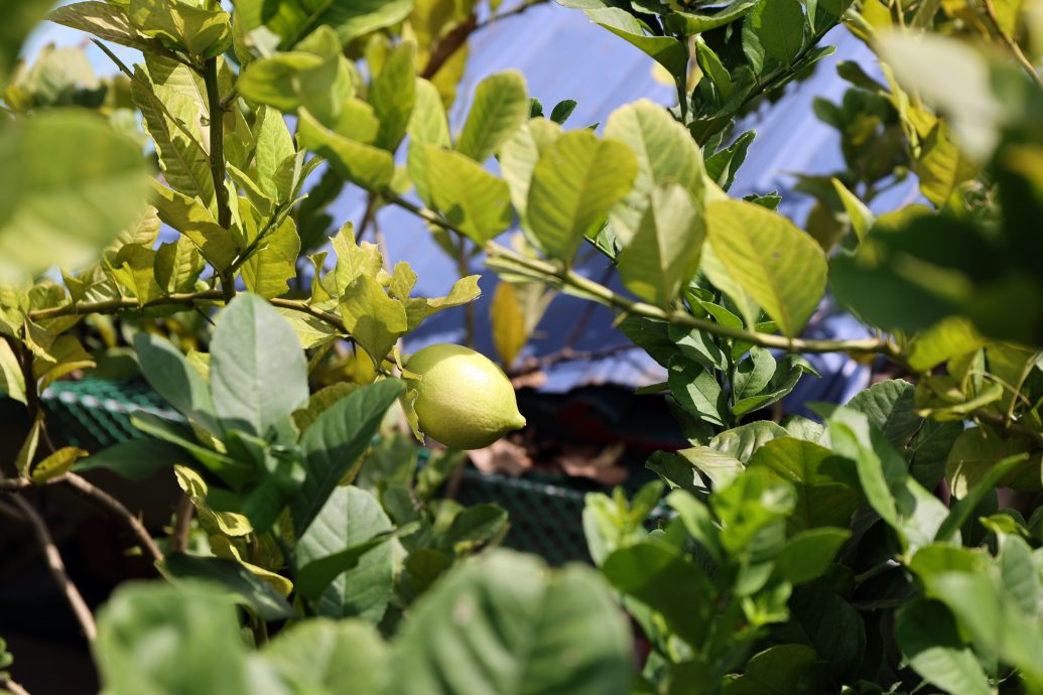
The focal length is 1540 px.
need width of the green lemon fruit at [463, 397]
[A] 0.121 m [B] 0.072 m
[B]
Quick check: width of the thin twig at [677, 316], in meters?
0.008 m
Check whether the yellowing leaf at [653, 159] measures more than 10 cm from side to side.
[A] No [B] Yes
[A]
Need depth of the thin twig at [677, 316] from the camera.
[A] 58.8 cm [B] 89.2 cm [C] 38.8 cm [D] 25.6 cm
[B]
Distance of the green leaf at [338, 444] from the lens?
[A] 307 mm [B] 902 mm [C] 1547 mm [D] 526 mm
[B]
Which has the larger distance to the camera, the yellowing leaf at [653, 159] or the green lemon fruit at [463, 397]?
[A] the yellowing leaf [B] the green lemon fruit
[B]
